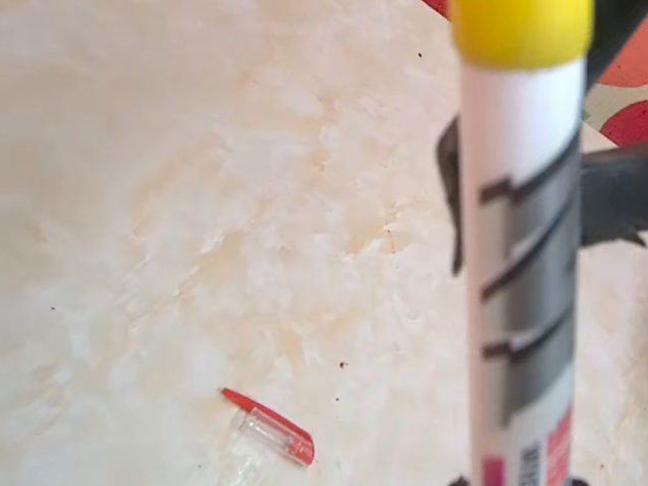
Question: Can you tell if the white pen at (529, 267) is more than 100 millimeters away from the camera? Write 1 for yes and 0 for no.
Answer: 0

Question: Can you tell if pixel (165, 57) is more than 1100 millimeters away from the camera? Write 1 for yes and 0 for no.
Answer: 0

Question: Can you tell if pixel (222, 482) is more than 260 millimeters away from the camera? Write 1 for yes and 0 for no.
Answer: 1

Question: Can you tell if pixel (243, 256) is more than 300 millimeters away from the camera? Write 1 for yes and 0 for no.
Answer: 1

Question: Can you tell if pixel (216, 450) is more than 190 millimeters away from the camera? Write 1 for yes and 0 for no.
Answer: 1

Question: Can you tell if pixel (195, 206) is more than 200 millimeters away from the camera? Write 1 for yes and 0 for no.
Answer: 1

